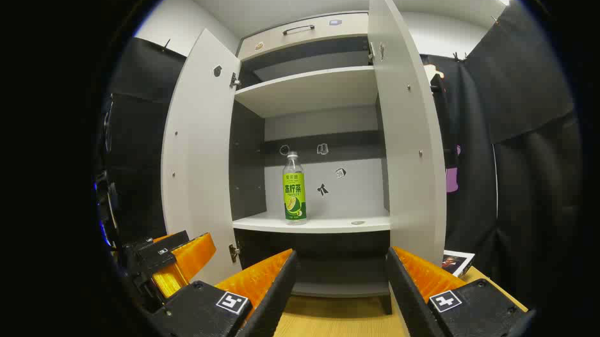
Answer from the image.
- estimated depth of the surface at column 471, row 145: 27.2in.
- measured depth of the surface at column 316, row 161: 30.7in.
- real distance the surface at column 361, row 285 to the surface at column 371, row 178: 17.4in.
